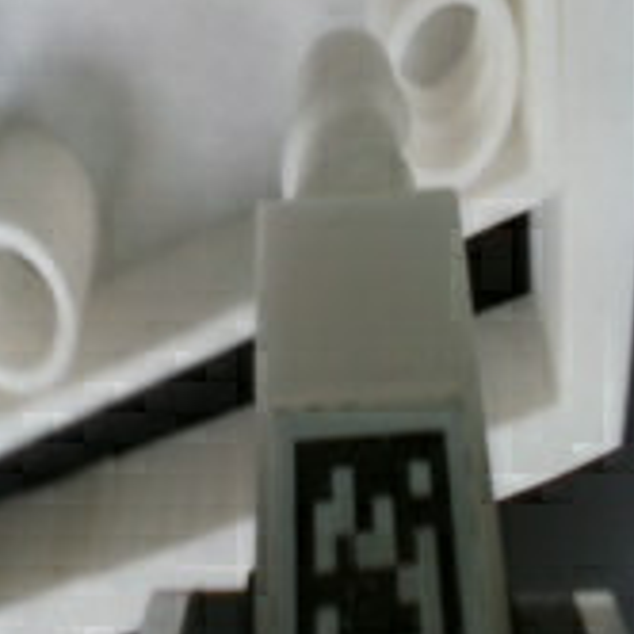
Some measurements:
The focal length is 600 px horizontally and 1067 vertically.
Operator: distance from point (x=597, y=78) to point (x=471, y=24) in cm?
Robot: ~3.4 centimetres.
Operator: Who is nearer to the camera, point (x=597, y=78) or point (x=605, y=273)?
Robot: Point (x=597, y=78).
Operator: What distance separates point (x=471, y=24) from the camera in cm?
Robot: ~16.2 centimetres.
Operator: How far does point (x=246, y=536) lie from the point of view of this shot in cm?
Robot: ~19.9 centimetres.
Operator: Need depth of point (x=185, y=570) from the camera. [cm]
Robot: ~20.4 centimetres.
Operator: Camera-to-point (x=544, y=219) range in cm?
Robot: ~17.7 centimetres.
